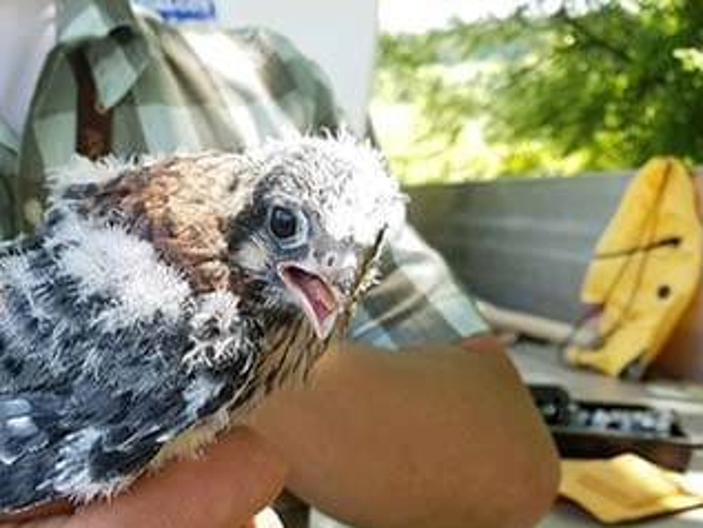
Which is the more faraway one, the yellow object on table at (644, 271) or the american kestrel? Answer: The yellow object on table.
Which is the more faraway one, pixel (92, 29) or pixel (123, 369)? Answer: Pixel (92, 29).
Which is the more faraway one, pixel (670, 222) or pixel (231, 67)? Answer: Pixel (670, 222).
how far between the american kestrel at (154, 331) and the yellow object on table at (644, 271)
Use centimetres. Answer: 110.6 centimeters.
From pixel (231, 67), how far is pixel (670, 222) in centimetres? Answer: 85.3 centimeters.
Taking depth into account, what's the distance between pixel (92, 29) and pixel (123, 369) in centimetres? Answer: 23.7 centimeters.
